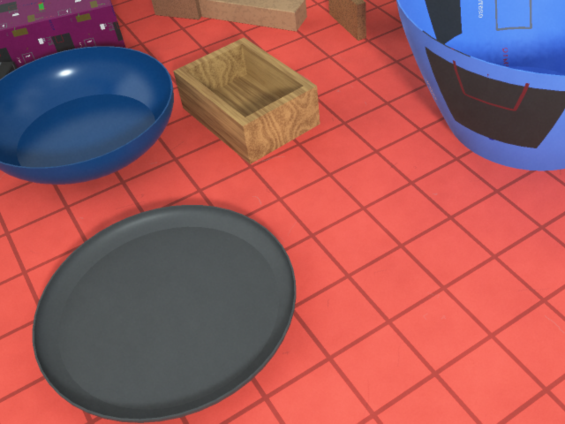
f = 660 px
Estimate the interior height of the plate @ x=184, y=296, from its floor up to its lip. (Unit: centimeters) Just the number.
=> 1
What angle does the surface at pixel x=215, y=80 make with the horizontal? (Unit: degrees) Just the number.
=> 90
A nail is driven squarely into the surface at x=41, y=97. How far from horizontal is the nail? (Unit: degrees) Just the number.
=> 44
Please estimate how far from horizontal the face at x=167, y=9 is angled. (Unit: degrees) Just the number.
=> 90
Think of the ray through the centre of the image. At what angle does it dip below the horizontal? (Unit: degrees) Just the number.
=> 46
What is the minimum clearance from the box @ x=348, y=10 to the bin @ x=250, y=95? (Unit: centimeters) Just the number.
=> 11
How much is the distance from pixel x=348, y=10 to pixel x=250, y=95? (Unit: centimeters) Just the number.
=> 14
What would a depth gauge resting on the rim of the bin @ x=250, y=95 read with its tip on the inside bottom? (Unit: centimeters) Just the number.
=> 3
